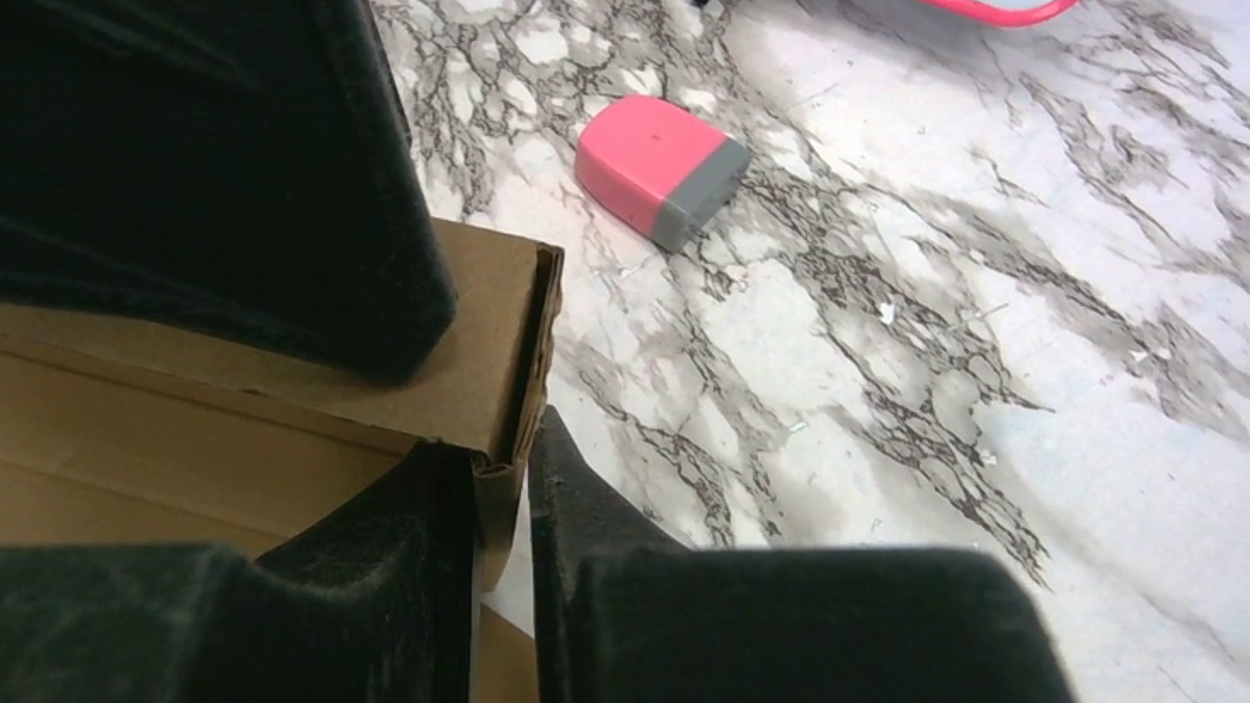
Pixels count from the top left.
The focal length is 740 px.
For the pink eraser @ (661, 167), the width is 54 mm.
